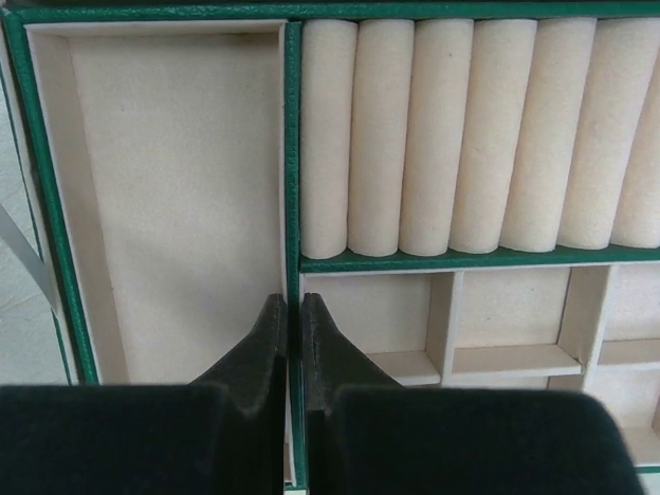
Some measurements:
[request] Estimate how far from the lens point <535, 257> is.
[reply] 13.3 centimeters
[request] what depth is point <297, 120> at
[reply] 11.8 centimeters
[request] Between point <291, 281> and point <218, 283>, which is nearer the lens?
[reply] point <291, 281>
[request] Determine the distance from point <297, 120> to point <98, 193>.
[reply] 6.5 centimeters
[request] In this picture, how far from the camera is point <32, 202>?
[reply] 11.9 centimeters
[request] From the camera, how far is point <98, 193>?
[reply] 13.4 centimeters
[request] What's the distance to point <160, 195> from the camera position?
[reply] 13.7 centimeters
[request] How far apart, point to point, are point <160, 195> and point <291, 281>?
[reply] 4.9 centimeters
